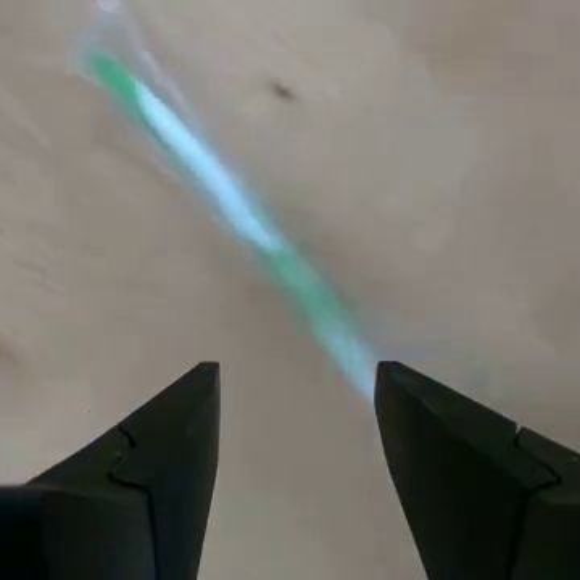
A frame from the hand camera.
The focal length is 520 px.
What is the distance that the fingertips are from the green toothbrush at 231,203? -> 8.5 cm
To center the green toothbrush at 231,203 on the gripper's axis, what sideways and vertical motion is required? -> 1.6 cm to the left, 2.2 cm up
